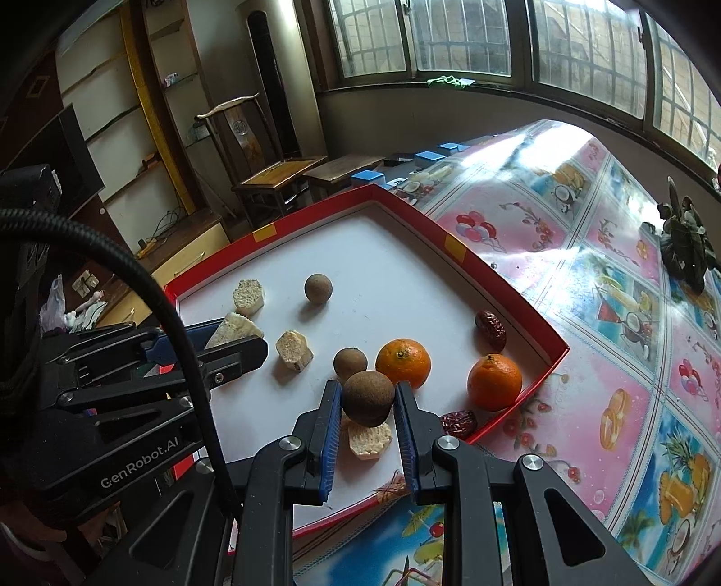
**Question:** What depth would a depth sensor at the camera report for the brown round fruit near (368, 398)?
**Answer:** around 11.2 cm

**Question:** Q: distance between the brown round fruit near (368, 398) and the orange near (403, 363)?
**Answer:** around 5.1 cm

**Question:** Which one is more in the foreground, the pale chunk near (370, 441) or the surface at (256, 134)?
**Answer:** the pale chunk near (370, 441)

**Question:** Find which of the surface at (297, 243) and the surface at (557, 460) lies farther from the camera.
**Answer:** the surface at (297, 243)

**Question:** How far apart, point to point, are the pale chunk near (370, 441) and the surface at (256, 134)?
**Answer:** around 177.3 cm

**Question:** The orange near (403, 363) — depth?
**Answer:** around 15.7 cm

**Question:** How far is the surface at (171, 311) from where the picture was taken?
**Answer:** around 4.6 cm

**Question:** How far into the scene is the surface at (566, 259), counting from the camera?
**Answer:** around 23.9 cm

